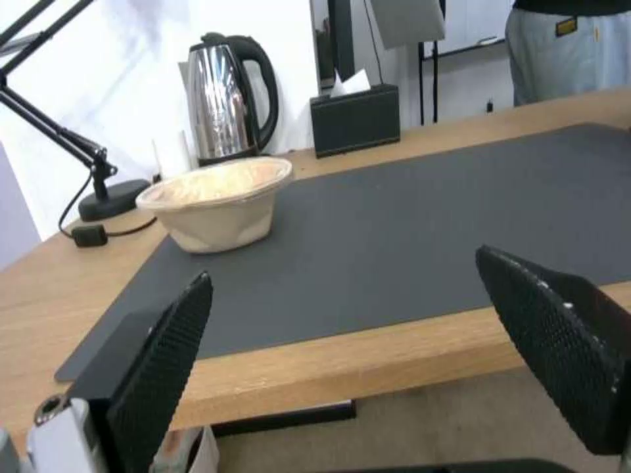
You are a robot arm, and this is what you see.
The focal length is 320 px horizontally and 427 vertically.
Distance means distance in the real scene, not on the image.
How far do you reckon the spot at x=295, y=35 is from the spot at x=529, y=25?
769 millimeters
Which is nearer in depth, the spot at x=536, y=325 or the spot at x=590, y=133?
the spot at x=536, y=325
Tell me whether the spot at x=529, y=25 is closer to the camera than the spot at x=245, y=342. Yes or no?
no
